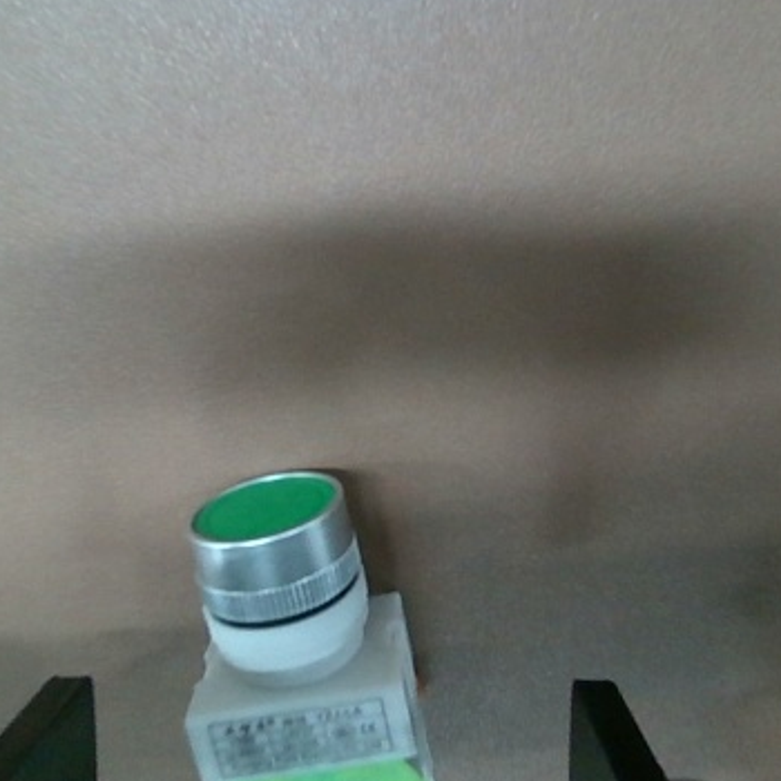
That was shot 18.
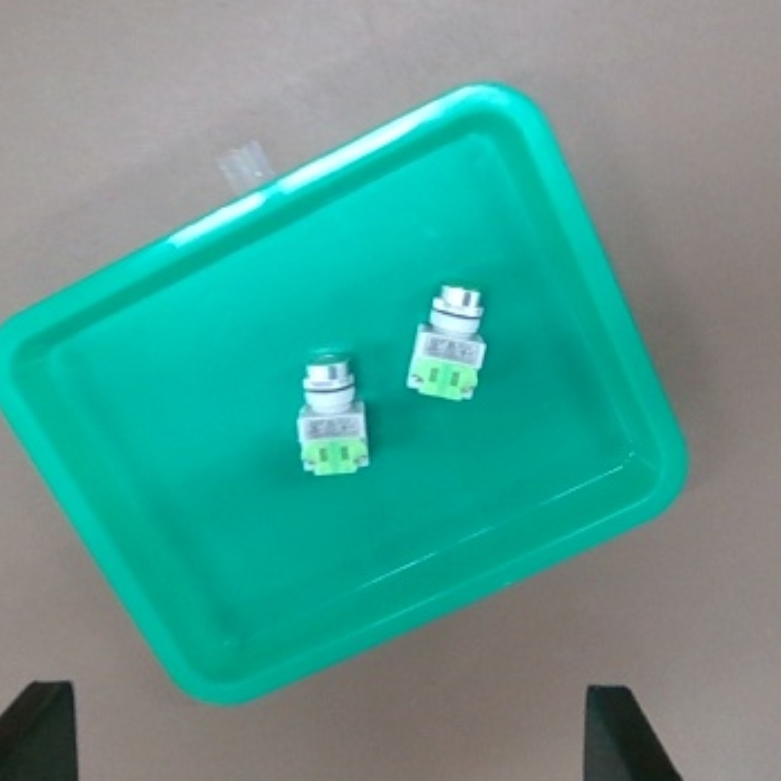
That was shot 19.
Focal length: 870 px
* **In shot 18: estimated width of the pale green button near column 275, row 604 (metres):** 0.03
